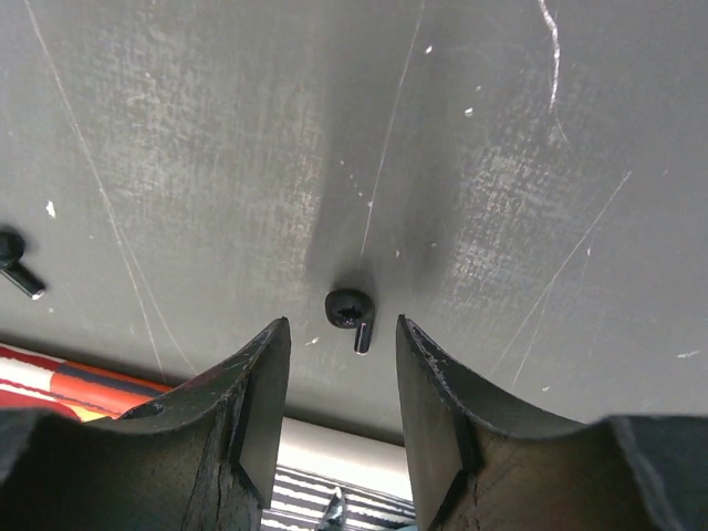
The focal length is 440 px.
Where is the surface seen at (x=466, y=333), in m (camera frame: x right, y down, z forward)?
(0.044, 0.025, 0.170)

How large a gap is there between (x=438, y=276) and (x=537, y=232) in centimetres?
3.7

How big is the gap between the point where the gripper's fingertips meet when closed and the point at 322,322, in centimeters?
2.8

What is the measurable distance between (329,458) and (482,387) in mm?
128

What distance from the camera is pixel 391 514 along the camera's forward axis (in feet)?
0.75

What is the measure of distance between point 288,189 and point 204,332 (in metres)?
0.08

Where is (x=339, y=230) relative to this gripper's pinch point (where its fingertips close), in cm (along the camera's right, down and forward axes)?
(-0.2, -3.4, 0.5)

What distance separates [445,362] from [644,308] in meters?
0.10

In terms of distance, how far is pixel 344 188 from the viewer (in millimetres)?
147

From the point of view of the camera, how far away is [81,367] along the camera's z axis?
19.6 cm

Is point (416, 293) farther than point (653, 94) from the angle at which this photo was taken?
Yes

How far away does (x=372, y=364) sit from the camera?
18.3cm

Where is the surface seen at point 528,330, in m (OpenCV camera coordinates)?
(0.067, 0.024, 0.166)

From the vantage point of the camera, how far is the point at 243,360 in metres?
0.10

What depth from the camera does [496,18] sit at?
0.12 metres

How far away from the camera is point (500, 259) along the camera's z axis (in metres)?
0.15

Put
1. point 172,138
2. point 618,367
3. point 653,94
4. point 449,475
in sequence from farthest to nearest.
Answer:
point 618,367 > point 172,138 > point 653,94 > point 449,475

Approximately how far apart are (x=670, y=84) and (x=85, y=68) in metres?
0.18

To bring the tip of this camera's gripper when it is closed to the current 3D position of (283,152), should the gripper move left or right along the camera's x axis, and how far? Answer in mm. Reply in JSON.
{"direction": "left", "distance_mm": 19}

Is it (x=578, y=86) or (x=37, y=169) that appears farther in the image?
(x=37, y=169)

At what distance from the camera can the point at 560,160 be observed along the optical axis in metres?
0.13

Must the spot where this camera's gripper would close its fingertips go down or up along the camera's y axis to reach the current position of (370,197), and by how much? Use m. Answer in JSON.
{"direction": "up", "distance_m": 0.044}

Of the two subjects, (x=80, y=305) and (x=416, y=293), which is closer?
(x=416, y=293)

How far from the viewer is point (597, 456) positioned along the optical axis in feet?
0.11

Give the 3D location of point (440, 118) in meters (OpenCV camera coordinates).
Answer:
(0.027, -0.046, 0.132)

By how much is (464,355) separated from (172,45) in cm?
15.0

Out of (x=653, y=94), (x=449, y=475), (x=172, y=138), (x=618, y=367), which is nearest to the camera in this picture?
(x=449, y=475)
